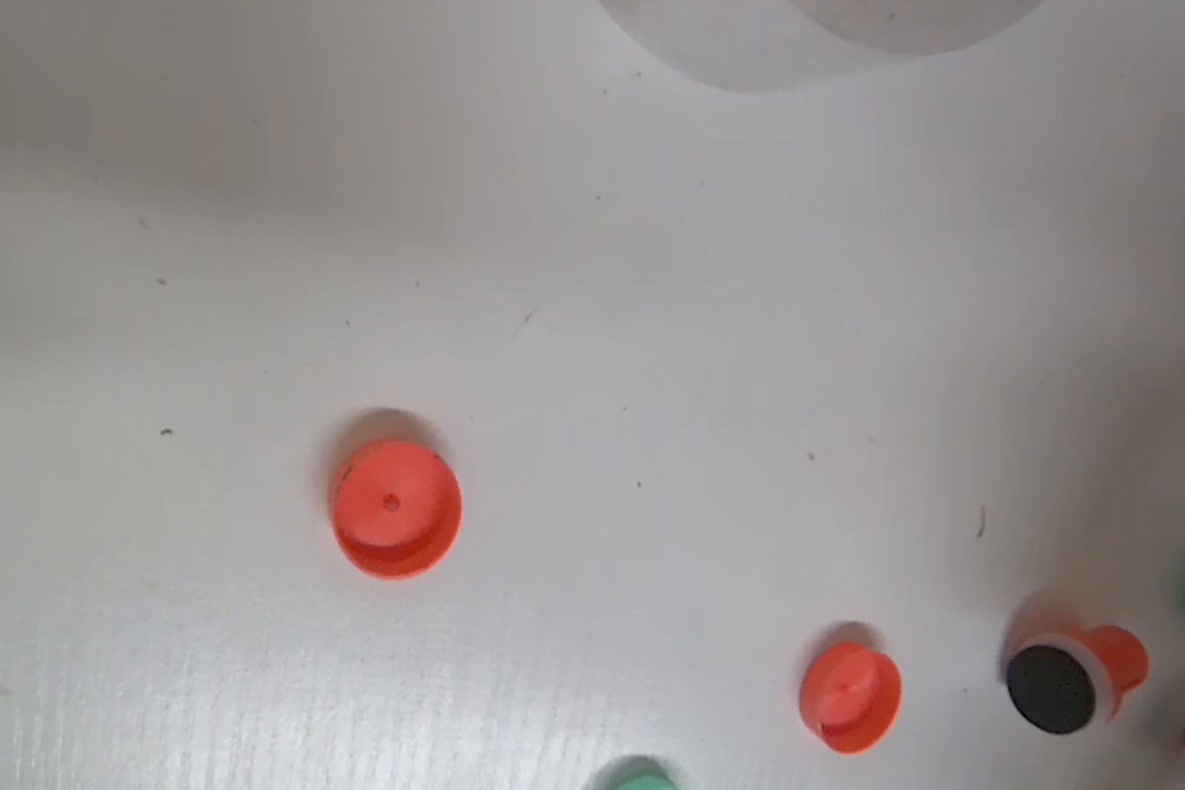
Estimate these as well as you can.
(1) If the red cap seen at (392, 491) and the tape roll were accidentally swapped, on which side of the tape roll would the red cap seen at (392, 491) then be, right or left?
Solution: right
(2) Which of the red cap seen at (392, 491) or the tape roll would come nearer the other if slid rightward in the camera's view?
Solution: the red cap
